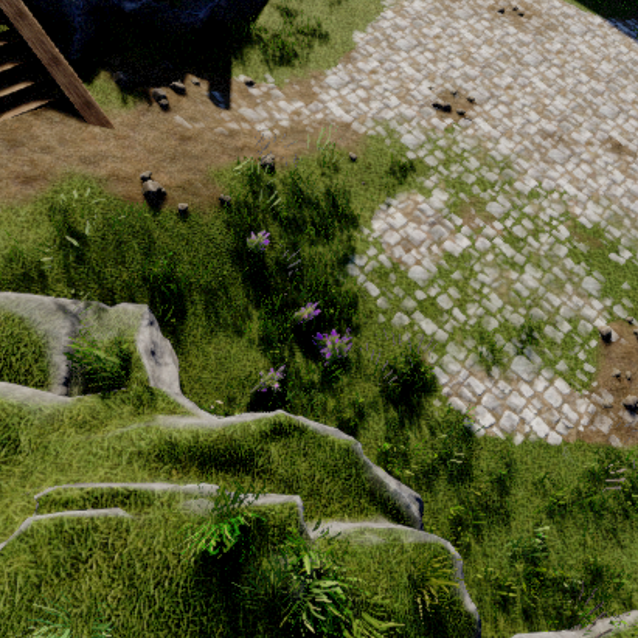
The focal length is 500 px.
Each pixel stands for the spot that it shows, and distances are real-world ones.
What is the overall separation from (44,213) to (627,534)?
10901 millimetres

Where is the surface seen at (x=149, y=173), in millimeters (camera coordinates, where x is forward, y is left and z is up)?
(9322, 3018, 2710)

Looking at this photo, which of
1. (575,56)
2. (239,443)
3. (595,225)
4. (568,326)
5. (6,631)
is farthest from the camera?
(575,56)

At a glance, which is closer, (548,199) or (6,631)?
(6,631)

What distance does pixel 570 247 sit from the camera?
421 inches

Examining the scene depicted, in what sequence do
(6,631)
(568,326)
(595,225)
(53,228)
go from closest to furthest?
(6,631)
(53,228)
(568,326)
(595,225)

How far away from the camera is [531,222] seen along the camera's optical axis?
36.0ft

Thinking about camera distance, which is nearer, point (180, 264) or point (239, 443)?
point (239, 443)

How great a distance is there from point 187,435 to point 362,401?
3400mm

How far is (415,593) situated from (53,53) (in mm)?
10580

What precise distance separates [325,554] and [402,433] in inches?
129

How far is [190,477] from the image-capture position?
6630 millimetres

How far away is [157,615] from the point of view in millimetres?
5572

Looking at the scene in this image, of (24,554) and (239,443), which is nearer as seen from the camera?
(24,554)

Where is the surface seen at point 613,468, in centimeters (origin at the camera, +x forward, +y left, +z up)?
(839, -520, -260)

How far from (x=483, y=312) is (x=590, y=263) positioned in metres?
3.07

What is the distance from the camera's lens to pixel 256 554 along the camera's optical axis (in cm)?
598

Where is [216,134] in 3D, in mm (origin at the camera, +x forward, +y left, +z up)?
(10712, 2141, 4014)

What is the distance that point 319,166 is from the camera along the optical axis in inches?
448

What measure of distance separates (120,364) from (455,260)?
6.71 meters

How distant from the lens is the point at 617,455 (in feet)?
28.6

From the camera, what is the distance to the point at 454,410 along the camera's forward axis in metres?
9.06

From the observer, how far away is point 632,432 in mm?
8898
